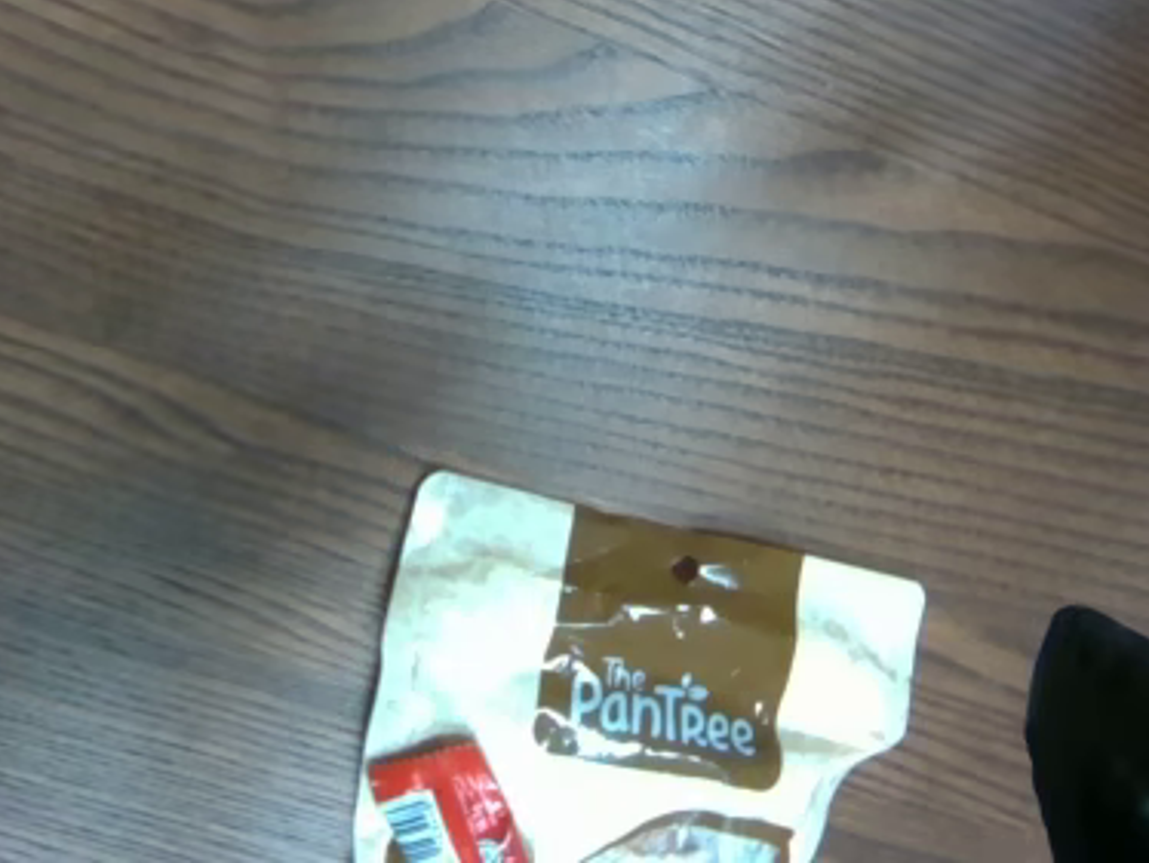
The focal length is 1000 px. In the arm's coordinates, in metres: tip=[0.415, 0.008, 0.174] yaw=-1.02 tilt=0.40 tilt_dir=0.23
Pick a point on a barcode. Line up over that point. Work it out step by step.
Barcode: pixel (413, 818)
Going straight down, the gripper lands at: (402, 386)
Offset right in the image ≈ 0.002 m
Offset up in the image ≈ -0.114 m
Image right, in the arm's axes = (cos(yaw), sin(yaw)) = (cos(-1.02), sin(-1.02)) = (0.523, -0.852)
Image up, in the arm's axes = (-sin(yaw), cos(yaw)) = (0.852, 0.523)
Move = offset right × image right + offset up × image up = 0.002 × (0.523, -0.852) + (-0.114) × (0.852, 0.523) = (-0.096, -0.061) m
New position = tip + move = (0.415, 0.008) + (-0.096, -0.061) = (0.319, -0.053) m
Distance to move = √((-0.096)² + (-0.061)²) = 0.114 m
Lined up before moving (within 0.02 m)? 0.114 ≥ 0.02, so no
